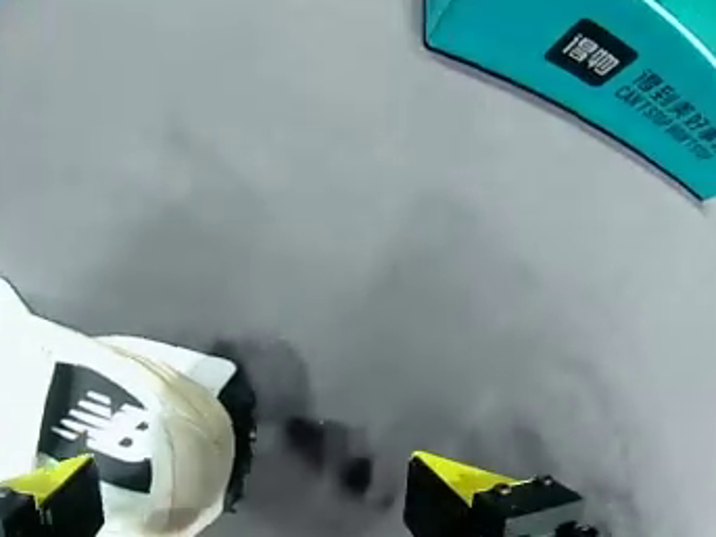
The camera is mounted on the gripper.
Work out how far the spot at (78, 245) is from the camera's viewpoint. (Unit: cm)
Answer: About 22.3 cm.
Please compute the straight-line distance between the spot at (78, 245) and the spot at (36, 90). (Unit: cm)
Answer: About 12.4 cm.
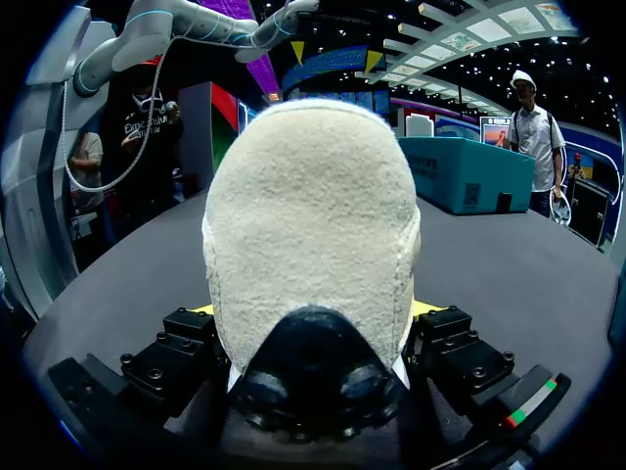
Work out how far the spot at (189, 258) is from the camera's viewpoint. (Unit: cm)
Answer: About 20.6 cm.
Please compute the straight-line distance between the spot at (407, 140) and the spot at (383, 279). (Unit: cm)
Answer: About 52.9 cm.
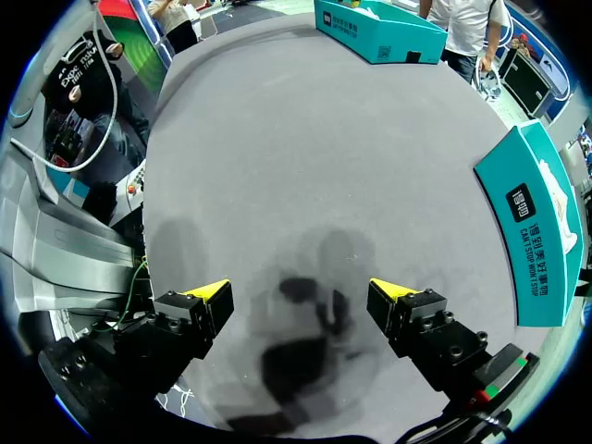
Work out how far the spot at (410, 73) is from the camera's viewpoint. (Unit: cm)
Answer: About 36.4 cm.
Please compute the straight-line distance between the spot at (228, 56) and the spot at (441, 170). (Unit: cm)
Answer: About 68.2 cm.
